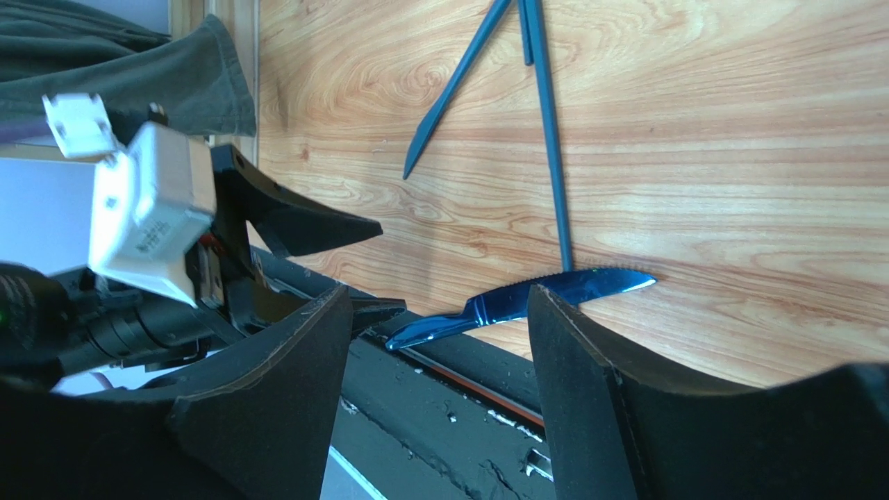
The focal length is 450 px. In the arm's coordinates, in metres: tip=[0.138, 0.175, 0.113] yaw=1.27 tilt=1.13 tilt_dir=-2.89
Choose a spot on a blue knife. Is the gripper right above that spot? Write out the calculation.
Blue knife: at (498, 306)
Where the gripper would land: (593, 282)
Error right in the picture ≈ -0.062 m
Error up in the picture ≈ -0.017 m
Picture right, in the arm's axes = (cos(yaw), sin(yaw)) = (cos(1.27), sin(1.27)) = (0.296, 0.955)
Picture up, in the arm's axes = (-sin(yaw), cos(yaw)) = (-0.955, 0.296)
Move = error right × picture right + error up × picture up = -0.062 × (0.296, 0.955) + (-0.017) × (-0.955, 0.296) = (-0.002, -0.064) m
Goal = tip + move = (0.138, 0.175) + (-0.002, -0.064) = (0.136, 0.111) m
Length of the move = √((-0.002)² + (-0.064)²) = 0.064 m
Lined up (within 0.02 m)? 0.064 ≥ 0.02, so no
